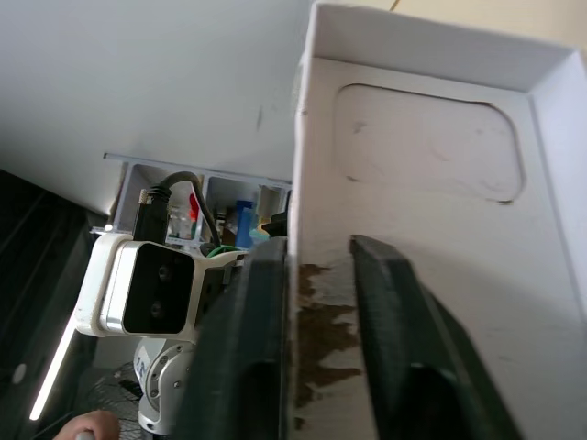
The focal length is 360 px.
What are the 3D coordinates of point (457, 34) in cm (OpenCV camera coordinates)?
(5.5, -6.1, 11.8)

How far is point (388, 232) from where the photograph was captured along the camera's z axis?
0.108 m

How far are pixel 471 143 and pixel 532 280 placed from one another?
50 mm

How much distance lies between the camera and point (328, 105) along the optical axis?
12.1 cm

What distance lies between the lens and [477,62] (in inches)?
4.90

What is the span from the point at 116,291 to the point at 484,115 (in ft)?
0.536

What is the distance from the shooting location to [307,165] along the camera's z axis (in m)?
0.112

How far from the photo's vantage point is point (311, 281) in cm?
9.7

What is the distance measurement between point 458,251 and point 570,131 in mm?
58

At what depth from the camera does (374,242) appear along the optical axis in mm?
86

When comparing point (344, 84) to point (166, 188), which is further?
point (166, 188)

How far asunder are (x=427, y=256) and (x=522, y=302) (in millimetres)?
32

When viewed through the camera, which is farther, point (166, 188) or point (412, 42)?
point (166, 188)

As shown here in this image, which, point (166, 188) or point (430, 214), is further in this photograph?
point (166, 188)

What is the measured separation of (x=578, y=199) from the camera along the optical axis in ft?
0.372

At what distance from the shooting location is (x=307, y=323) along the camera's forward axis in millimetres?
93

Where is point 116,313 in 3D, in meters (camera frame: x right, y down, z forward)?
(-0.074, 0.041, 0.150)

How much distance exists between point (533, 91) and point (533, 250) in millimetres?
62

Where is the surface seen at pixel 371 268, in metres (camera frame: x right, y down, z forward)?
(0.017, 0.011, 0.077)

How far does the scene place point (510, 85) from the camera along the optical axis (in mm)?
132

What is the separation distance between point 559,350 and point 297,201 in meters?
0.087
